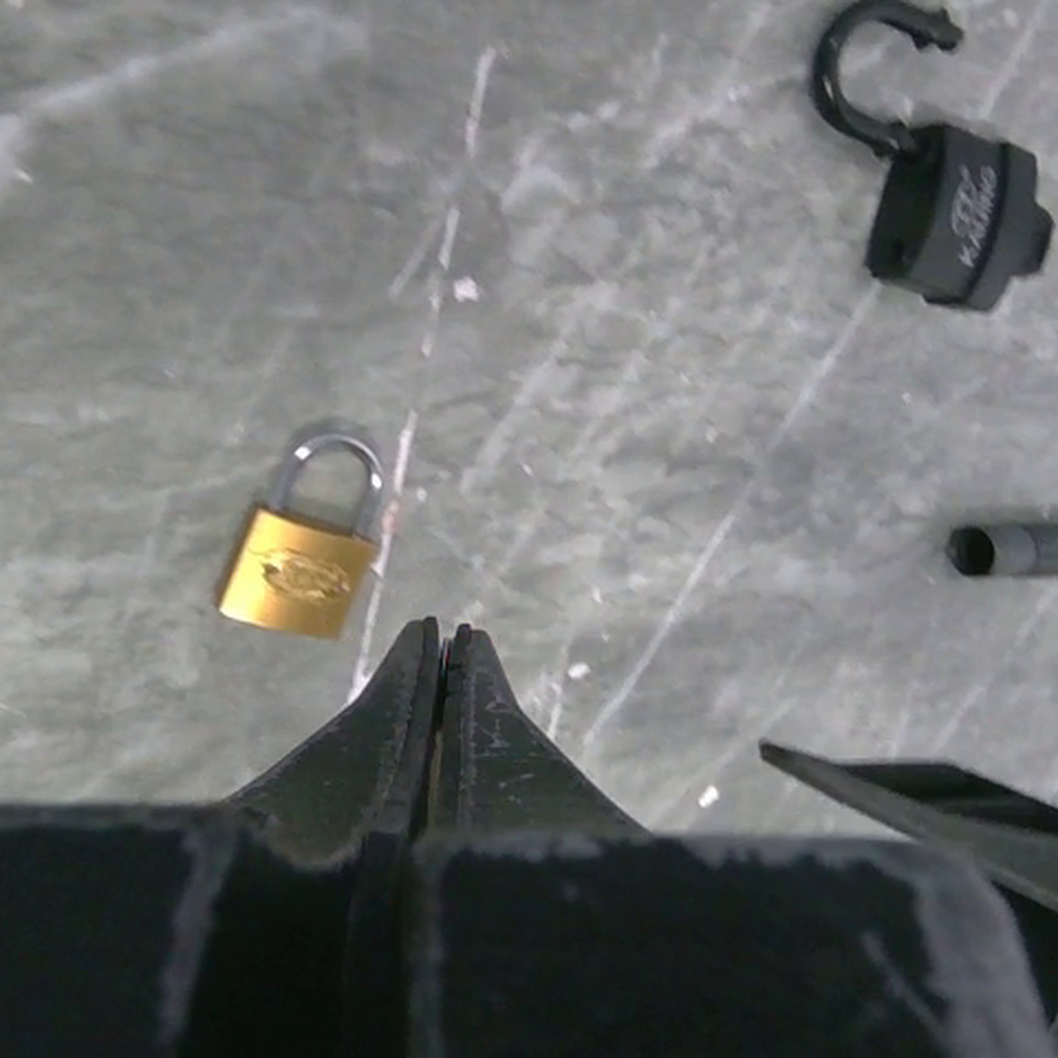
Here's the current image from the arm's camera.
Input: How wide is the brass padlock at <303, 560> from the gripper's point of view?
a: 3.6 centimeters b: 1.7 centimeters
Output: a
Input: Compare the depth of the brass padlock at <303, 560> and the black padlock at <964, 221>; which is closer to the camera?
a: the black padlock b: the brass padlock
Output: b
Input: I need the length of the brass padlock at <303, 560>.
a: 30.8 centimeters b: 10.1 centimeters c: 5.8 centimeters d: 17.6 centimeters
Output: c
